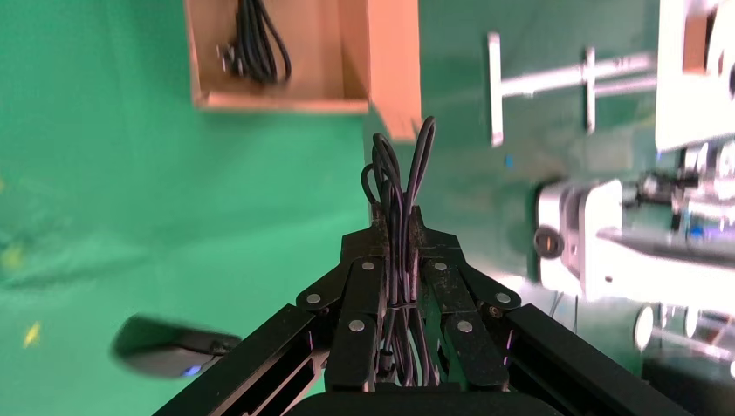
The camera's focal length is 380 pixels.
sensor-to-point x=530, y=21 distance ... 81 centimeters
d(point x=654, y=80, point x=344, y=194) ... 125 centimeters
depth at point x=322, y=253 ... 49 centimeters
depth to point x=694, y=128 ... 129 centimeters
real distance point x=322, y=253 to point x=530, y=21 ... 69 centimeters
